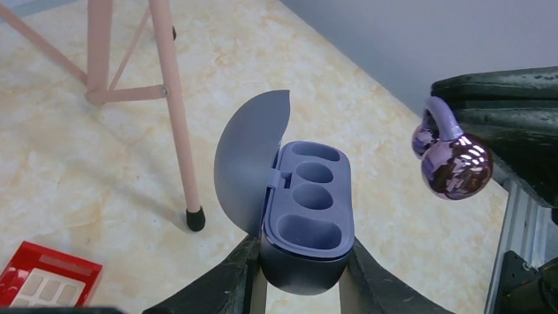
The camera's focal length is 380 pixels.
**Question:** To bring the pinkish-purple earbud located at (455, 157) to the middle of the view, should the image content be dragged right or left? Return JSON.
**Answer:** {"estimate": "left"}

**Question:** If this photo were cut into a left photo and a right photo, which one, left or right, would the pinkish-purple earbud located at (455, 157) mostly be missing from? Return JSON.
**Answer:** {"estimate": "left"}

